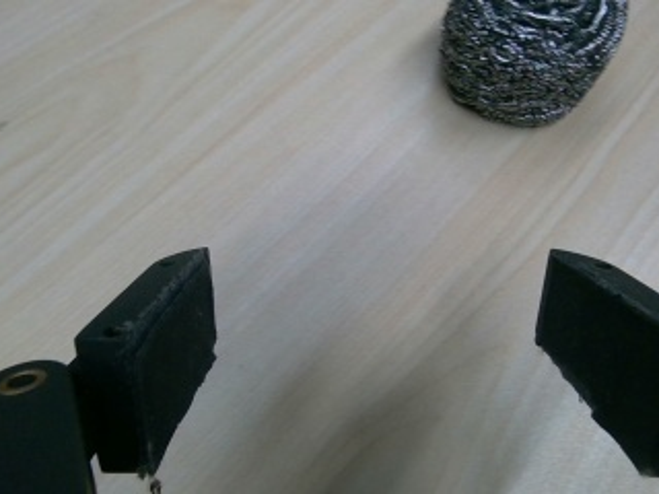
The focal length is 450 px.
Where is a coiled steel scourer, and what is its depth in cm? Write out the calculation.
Location: (528, 48)
Edge pixels: (443, 63), (606, 63)
Apparent size = 606 - 443 = 163 px
Physical size ~ 5.2 cm
Depth = focal length * physical size / apparent size = 450 * 5.2 / 163 = 14.4 cm
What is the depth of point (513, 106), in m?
0.155
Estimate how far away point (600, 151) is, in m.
0.162
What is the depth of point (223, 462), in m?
0.128
